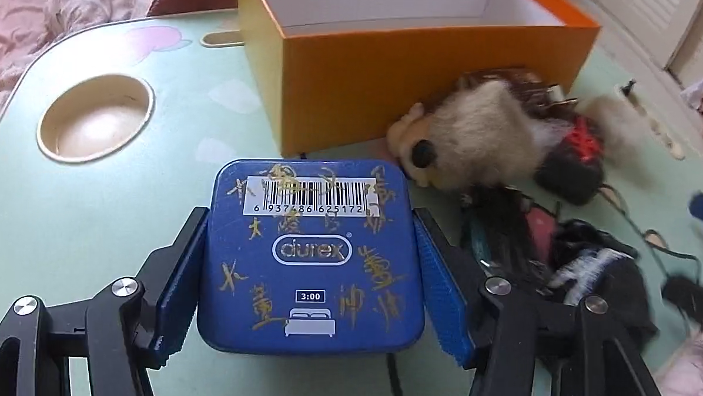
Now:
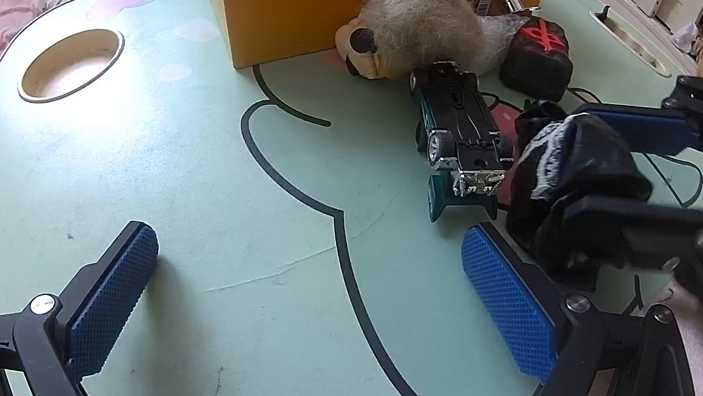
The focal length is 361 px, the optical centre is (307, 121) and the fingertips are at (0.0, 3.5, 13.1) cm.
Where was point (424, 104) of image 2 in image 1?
[475, 226]
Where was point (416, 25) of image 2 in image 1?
[487, 161]
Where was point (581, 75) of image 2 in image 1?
[607, 172]
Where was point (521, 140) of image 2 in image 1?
[554, 261]
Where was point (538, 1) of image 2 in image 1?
[573, 82]
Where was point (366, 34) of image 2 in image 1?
[428, 149]
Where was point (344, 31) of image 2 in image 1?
[397, 129]
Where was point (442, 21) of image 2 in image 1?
[510, 157]
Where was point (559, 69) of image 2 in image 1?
[592, 177]
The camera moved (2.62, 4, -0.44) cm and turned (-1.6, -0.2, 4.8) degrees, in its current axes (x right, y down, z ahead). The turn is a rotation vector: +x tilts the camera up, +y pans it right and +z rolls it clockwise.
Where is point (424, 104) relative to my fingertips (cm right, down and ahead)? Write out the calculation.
In image 1: (475, 226)
Lens distortion: too large to triangulate
Depth by eye ≈ 13.1 cm
Right of the camera ≈ 4.4 cm
Down from the camera ≈ -0.6 cm
Offset = (right, down, depth) − fingertips = (4.4, -0.6, 13.1) − (0.0, 3.5, 13.1) = (4.4, -4.1, 0.0) cm
If I closed now, would that point be between the fingertips? no
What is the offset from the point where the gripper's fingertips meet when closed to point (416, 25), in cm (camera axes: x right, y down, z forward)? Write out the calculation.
In image 1: (487, 161)
Lens distortion: significant, but it mostly cancels in the depth
Without the rotation = (487, 161) rotated by (1.6, 0.2, -4.8) degrees = (490, 136)
Shift in y = 136 − 25 = 111 px
Pixels from centre = 136 − 121 = 15 px
Depth = (focal length × move down − pixels from centre × move ahead) ÷ shift = (361 × 4 − 15 × (-0.44)) ÷ 111 = (1444 − (-6.6)) ÷ 111 = 1450.6 ÷ 111 = 13.1 cm
Right of the camera ≈ 4.2 cm
Down from the camera ≈ -3.7 cm
Offset = (right, down, depth) − fingertips = (4.2, -3.7, 13.1) − (0.0, 3.5, 13.1) = (4.2, -7.2, 0.0) cm
If I closed now, would that point be between the fingertips? no
